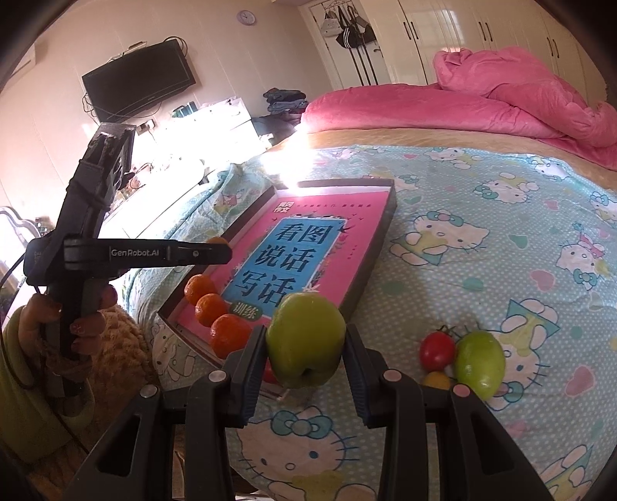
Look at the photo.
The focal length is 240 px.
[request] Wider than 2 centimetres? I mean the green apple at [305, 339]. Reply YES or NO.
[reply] YES
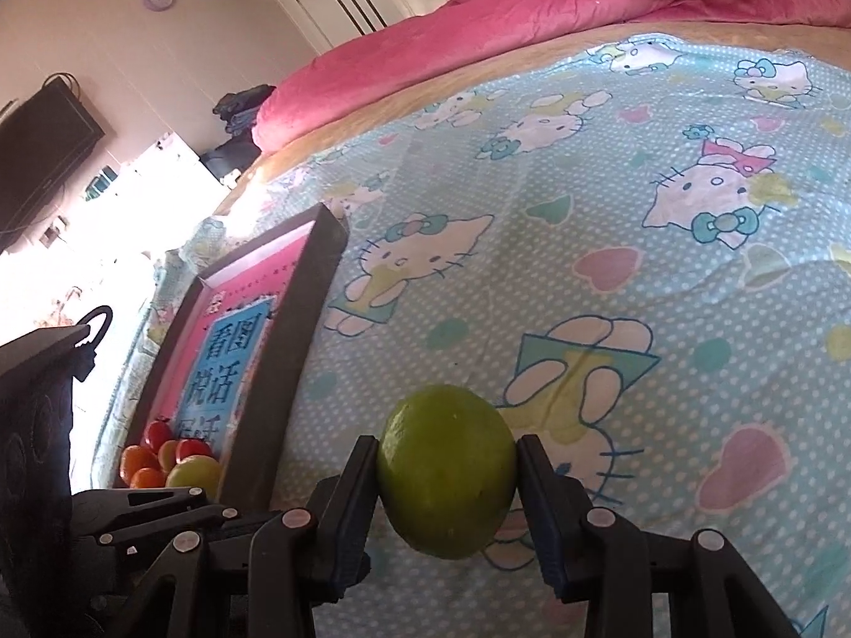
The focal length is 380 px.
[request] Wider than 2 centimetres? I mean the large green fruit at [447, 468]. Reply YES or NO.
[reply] YES
